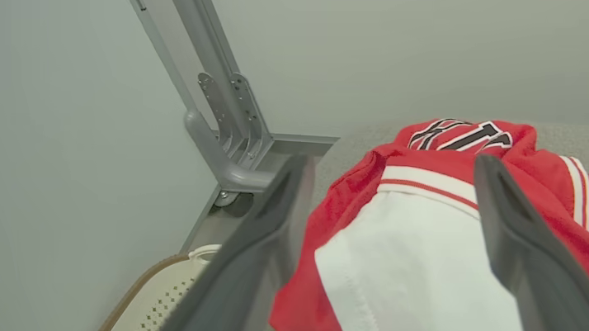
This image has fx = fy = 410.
What distance is the spot at pixel [54, 310] from the camera at, in m? Digits only.
0.551
If you measured straight from the spot at pixel [0, 307] to the spot at pixel [517, 18] with a ruler, what would you get, in m? Digits only.
0.713
Please tell me the depth of the spot at pixel [0, 307] as seen from the camera. In m, please. Digits only.
0.494
is the camera less than 0.08 metres away from the spot at pixel [406, 318]
Write 1 for yes and 0 for no.
0
distance from camera to the spot at pixel [171, 285], in m? Digits only.
0.661
In terms of depth, which comes first from the camera: the spot at pixel [278, 2] or the spot at pixel [517, 18]?
spot at pixel [517, 18]
Say the depth of the spot at pixel [394, 74]. In m, please. Digits only.
0.648
